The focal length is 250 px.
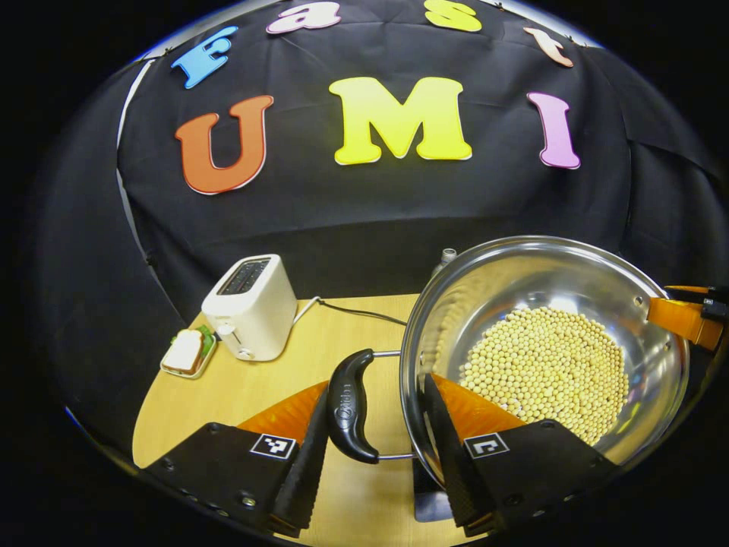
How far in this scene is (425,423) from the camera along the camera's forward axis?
9.7 cm

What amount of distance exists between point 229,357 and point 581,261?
48.5cm

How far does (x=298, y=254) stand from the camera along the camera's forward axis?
2.102ft

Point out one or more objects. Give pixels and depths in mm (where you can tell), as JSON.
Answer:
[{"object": "steel pot", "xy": [550, 298], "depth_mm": 189}, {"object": "sandwich", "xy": [187, 351]}, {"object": "white toaster", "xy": [249, 308], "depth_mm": 269}]

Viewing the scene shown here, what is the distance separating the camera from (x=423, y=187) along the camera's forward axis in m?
0.534

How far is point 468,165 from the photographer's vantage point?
19.45 inches

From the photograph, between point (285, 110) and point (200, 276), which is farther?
point (200, 276)

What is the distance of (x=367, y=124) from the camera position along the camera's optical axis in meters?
0.460

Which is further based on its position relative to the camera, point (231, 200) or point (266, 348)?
point (231, 200)

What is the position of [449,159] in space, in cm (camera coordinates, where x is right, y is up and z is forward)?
(19.2, 30.8, 48.8)

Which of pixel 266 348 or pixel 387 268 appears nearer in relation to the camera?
pixel 266 348

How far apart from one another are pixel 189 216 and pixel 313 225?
1.309ft

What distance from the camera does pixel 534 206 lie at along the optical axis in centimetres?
52.6

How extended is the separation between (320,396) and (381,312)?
298 mm

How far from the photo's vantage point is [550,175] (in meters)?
0.473

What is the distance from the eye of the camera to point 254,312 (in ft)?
0.908

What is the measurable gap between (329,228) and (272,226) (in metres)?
0.160

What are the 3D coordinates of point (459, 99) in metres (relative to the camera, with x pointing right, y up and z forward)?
(0.211, 0.476, 0.401)
